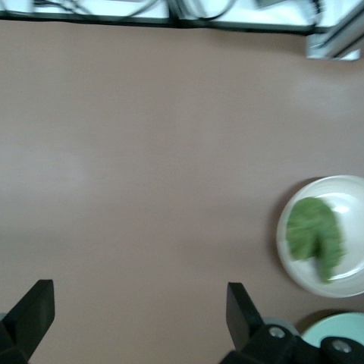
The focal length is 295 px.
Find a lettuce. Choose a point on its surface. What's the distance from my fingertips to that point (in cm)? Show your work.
Where the fingertips would meet: at (140, 296), depth ~ 16.4 cm
Lettuce: at (314, 236), depth ~ 47.5 cm
Forward = object depth - fingertip depth = 47.5 - 16.4 = 31.1 cm
Right of the fingertips ~ 26.2 cm
Down from the fingertips ~ 2.1 cm
Total distance = sqrt(forward**2 + right**2 + down**2) = sqrt(31.1**2 + 26.2**2 + 2.1**2) = 40.7 cm
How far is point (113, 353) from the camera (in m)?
0.499
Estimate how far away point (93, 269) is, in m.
0.501
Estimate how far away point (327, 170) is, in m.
0.499
